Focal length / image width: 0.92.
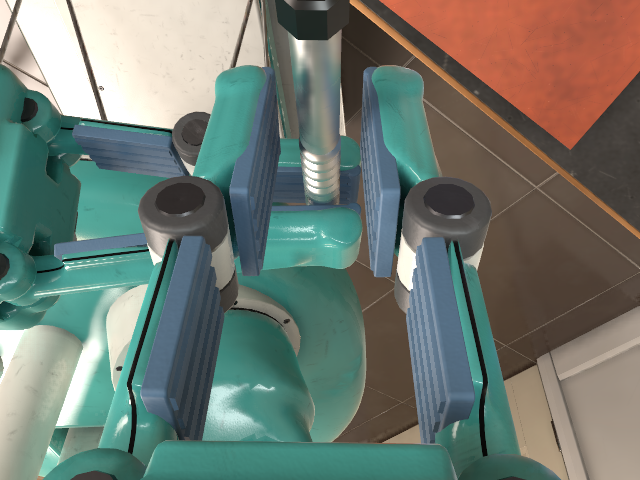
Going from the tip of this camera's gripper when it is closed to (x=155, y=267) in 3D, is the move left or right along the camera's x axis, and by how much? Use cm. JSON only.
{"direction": "left", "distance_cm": 2.9}

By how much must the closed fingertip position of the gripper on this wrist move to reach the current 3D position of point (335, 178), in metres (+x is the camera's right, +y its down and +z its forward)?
(0.004, 0.005, 0.018)

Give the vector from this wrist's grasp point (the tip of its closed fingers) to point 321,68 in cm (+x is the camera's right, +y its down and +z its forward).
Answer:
(0.1, -0.9, -3.0)

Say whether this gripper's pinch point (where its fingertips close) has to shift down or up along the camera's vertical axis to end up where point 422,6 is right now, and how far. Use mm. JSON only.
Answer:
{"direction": "up", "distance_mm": 94}

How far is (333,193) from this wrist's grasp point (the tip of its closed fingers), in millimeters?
29

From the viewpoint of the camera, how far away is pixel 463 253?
0.332 feet

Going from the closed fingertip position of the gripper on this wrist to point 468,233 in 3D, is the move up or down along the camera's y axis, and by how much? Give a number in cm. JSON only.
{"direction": "down", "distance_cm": 2.0}

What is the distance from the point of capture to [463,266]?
9.3 cm

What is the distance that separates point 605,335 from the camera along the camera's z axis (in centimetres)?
171.2

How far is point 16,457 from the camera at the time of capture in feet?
1.424

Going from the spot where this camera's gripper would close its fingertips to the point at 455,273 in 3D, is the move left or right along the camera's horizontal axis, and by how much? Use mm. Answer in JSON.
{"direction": "right", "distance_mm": 21}

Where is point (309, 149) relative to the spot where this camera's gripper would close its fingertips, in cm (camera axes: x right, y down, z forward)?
(-0.2, 0.0, 0.1)

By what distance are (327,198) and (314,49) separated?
0.217 feet

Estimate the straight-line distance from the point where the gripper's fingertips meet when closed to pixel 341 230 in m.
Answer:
0.034

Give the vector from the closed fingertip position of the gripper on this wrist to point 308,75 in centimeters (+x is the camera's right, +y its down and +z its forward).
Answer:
(-0.2, -0.9, -2.8)

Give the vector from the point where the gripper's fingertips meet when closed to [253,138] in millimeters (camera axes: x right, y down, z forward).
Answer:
(-13, 1, -18)

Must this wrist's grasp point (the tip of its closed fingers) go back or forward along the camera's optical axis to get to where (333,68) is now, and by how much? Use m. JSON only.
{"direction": "back", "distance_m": 0.028}

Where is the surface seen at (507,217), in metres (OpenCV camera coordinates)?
(0.453, -0.054, 1.436)
